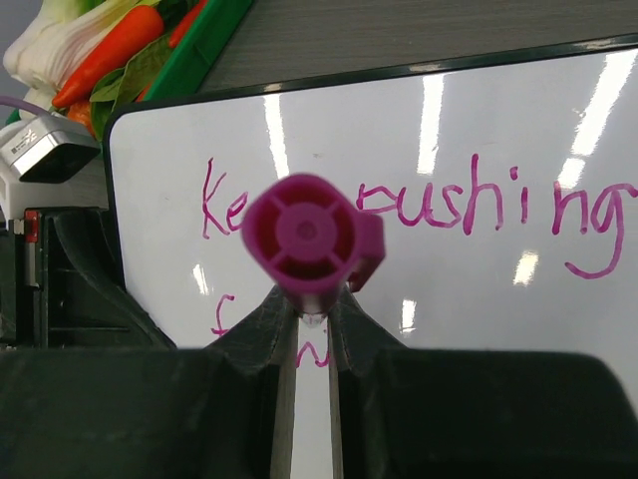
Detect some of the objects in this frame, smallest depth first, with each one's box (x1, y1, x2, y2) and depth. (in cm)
- whiteboard: [109, 49, 638, 479]; 17.8 cm
- green leaf vegetable: [90, 34, 172, 141]; 46.5 cm
- red carrot: [52, 5, 164, 109]; 48.3 cm
- green plastic crate: [6, 0, 253, 124]; 49.6 cm
- red carrot: [168, 0, 207, 49]; 51.0 cm

